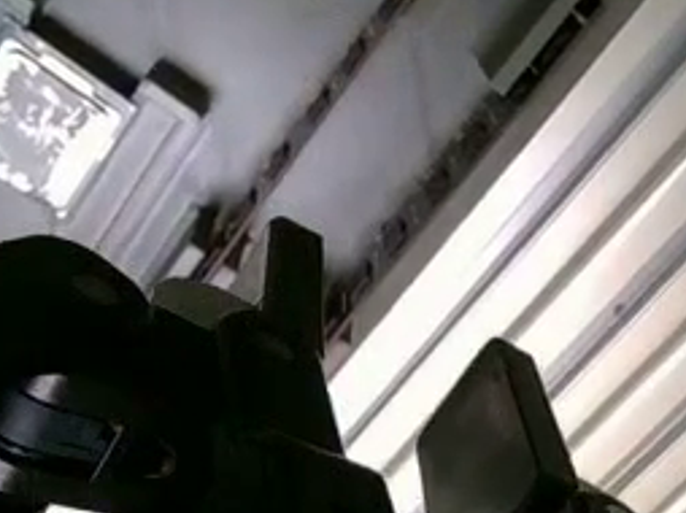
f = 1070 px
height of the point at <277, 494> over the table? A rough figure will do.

0.20 metres

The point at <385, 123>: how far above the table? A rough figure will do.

0.00 metres

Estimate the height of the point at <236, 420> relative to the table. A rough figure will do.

0.19 metres

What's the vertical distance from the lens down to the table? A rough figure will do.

0.27 metres

